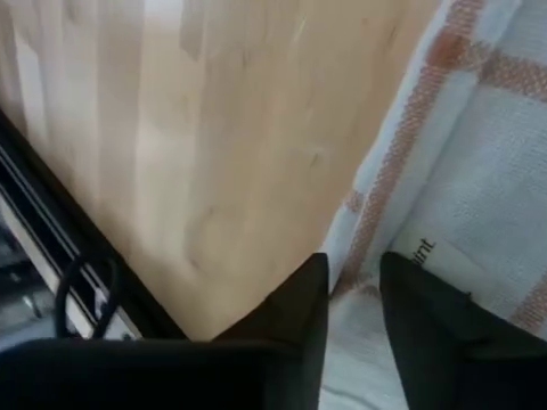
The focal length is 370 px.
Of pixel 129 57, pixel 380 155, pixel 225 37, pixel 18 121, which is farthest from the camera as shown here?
pixel 18 121

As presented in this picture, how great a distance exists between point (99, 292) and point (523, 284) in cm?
24.2

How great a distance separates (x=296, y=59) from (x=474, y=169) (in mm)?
66

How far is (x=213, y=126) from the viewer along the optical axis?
0.158m

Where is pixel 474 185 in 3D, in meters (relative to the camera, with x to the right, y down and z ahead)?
(0.048, -0.005, 0.084)

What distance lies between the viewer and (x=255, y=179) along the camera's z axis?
148 mm

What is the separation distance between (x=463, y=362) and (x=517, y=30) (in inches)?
2.64

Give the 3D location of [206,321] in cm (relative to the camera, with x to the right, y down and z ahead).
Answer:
(-3.6, 6.5, 20.7)

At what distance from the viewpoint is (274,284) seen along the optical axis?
0.158m

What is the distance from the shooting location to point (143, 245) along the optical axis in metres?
0.238

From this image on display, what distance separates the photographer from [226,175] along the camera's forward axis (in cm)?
16.1

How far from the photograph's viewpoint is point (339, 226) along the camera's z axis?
11.9 cm

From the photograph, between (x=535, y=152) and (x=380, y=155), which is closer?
(x=535, y=152)

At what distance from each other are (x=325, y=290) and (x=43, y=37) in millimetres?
270

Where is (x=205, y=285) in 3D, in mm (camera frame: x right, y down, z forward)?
(-35, 42, 198)

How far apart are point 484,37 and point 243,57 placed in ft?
0.276

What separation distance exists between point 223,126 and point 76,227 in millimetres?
188

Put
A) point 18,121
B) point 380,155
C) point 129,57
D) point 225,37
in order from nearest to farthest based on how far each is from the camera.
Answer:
point 380,155 → point 225,37 → point 129,57 → point 18,121

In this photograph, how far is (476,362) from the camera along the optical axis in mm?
50

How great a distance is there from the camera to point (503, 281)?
86 millimetres

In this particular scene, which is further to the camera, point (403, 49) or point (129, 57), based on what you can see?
point (129, 57)

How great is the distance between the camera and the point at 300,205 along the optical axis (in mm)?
135
